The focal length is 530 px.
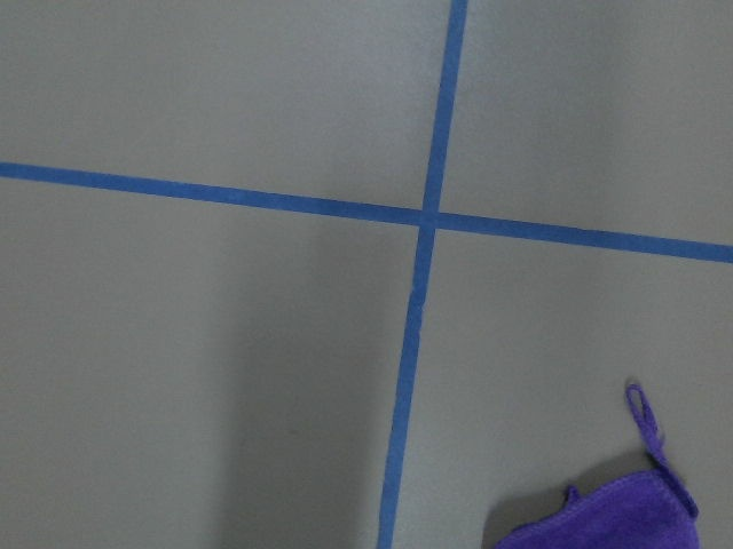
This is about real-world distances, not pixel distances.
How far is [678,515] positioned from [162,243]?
13.53 inches

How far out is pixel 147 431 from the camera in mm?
333

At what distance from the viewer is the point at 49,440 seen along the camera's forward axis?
1.114 feet

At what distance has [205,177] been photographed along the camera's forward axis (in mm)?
335

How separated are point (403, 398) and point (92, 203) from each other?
0.770 ft

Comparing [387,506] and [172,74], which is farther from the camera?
[172,74]

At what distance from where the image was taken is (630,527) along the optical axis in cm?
29.7

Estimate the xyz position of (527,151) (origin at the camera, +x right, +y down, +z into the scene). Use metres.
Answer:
(0.095, -0.072, 0.316)

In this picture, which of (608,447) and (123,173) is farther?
(123,173)

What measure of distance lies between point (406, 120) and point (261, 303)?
144 mm

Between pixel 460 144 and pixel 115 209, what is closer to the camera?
pixel 460 144

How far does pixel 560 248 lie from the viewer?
0.31m

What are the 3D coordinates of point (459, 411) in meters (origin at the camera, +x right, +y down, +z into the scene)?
(0.055, 0.082, 0.314)

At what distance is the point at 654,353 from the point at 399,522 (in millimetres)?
179

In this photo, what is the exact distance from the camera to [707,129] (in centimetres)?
30.6

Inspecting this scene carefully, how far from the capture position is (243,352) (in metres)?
0.33

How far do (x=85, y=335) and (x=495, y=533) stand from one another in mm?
281

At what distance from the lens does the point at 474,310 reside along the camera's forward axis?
316 millimetres

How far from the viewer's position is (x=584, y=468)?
1.006 ft

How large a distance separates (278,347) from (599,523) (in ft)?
0.69

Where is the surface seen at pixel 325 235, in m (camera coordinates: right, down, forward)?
(-0.026, -0.023, 0.326)
